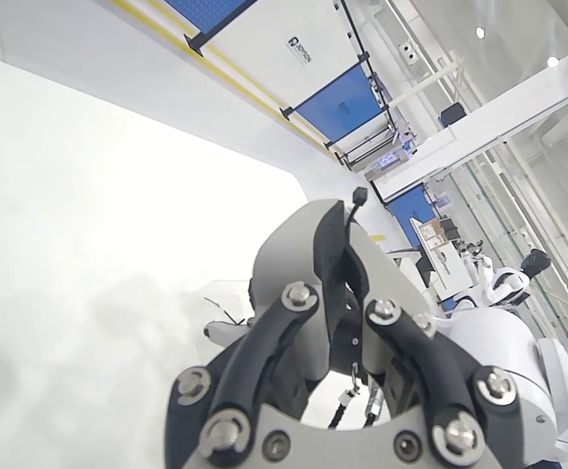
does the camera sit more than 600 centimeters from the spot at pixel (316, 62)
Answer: No
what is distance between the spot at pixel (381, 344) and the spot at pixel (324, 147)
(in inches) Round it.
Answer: ~183 inches
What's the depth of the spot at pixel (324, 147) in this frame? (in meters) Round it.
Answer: ~4.52 meters
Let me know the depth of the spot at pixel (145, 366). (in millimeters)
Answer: ~302 millimeters
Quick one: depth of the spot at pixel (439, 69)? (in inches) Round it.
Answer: ~190 inches
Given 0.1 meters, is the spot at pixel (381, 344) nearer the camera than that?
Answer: Yes
